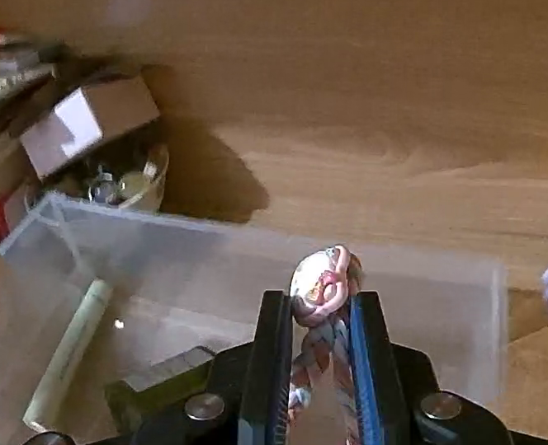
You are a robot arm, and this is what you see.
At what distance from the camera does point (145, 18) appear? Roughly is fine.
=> 13 inches
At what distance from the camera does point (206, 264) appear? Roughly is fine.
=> 11 inches
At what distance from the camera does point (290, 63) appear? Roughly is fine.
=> 12 inches
